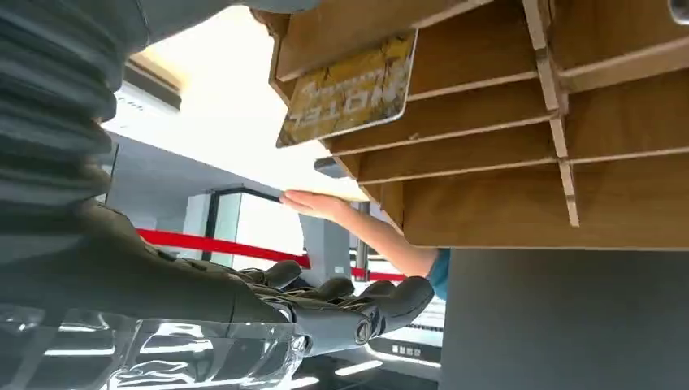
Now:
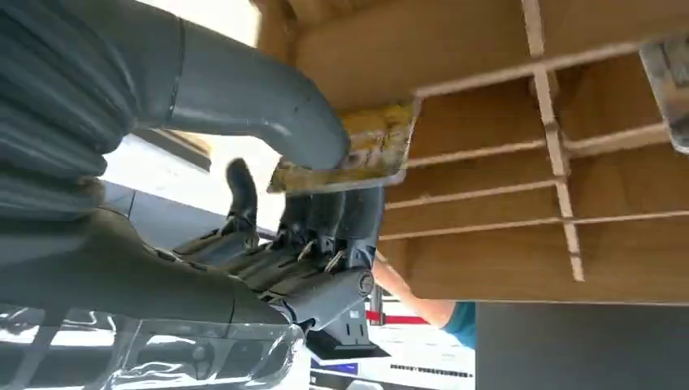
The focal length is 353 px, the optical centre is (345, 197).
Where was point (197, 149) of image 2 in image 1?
[169, 86]
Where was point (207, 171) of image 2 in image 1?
[177, 109]
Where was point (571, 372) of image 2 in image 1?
[538, 318]
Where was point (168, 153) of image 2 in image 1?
[132, 86]
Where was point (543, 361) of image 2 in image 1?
[513, 308]
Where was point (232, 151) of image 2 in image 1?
[204, 88]
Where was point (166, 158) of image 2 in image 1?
[130, 91]
